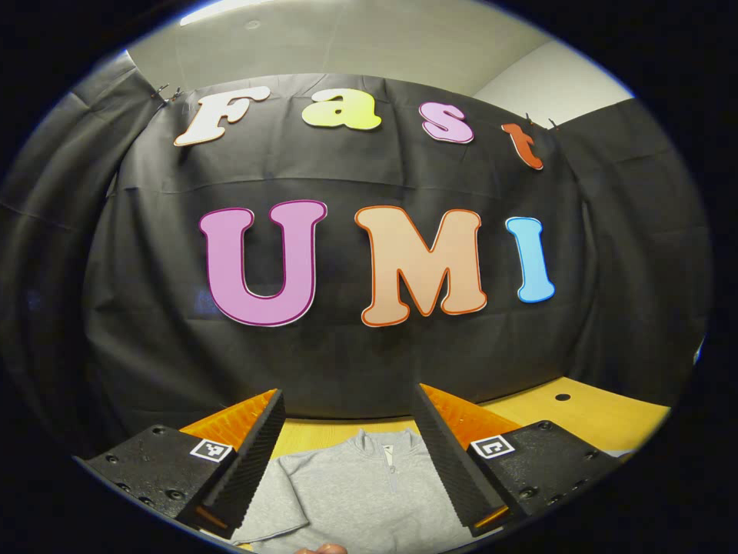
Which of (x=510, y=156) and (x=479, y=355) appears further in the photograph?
(x=510, y=156)

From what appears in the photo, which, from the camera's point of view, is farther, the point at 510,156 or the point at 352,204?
the point at 510,156

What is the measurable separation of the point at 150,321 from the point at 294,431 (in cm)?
49.0

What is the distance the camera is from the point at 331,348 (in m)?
0.536

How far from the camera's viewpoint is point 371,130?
580 millimetres

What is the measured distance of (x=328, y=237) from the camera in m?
0.535

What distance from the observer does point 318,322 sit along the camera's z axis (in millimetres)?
527

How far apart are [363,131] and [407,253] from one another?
1.346ft

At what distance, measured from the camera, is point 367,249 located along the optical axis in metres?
0.547

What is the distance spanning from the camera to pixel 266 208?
0.521 meters

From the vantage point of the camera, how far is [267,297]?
506 mm

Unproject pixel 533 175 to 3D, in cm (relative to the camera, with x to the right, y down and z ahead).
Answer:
(59.6, -40.6, 66.5)

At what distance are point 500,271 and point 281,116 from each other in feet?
2.598

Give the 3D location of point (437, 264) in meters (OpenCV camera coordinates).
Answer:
(0.158, -0.033, 0.554)

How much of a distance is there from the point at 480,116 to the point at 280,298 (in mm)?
971

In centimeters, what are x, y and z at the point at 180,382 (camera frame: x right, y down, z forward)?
(-49.8, 32.4, 45.6)

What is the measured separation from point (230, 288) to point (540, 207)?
95.0 centimetres

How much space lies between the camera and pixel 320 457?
13.79 inches

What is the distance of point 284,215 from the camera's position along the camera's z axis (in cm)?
50.8

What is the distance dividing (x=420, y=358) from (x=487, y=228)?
0.414 m

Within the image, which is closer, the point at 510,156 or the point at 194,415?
the point at 194,415
